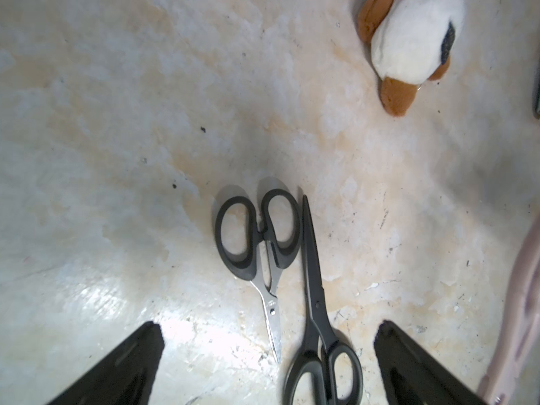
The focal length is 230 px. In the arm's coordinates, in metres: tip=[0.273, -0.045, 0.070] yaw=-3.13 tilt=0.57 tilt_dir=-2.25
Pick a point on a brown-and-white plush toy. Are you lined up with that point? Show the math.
Brown-and-white plush toy: at (410, 30)
Where the gripper would land: (240, 281)
Offset right in the image ≈ 0.102 m
Offset up in the image ≈ 0.152 m
Image right, in the arm's axes = (cos(yaw), sin(yaw)) = (cos(-3.13), sin(-3.13)) = (-1.000, -0.012)
Image up, in the arm's axes = (-sin(yaw), cos(yaw)) = (0.012, -1.000)
Move = offset right × image right + offset up × image up = 0.102 × (-1.000, -0.012) + 0.152 × (0.012, -1.000) = (-0.100, -0.153) m
New position = tip + move = (0.273, -0.045) + (-0.100, -0.153) = (0.173, -0.198) m
Length of the move = √((-0.100)² + (-0.153)²) = 0.183 m
Lined up (within 0.02 m)? 0.183 ≥ 0.02, so no
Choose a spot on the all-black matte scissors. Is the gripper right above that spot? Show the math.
All-black matte scissors: at (306, 363)
Where the gripper would land: (240, 281)
Offset right in the image ≈ 0.045 m
Offset up in the image ≈ -0.060 m
Image right, in the arm's axes = (cos(yaw), sin(yaw)) = (cos(-3.13), sin(-3.13)) = (-1.000, -0.012)
Image up, in the arm's axes = (-sin(yaw), cos(yaw)) = (0.012, -1.000)
Move = offset right × image right + offset up × image up = 0.045 × (-1.000, -0.012) + (-0.060) × (0.012, -1.000) = (-0.046, 0.059) m
New position = tip + move = (0.273, -0.045) + (-0.046, 0.059) = (0.227, 0.014) m
Length of the move = √((-0.046)² + 0.059²) = 0.075 m
Lined up (within 0.02 m)? 0.075 ≥ 0.02, so no
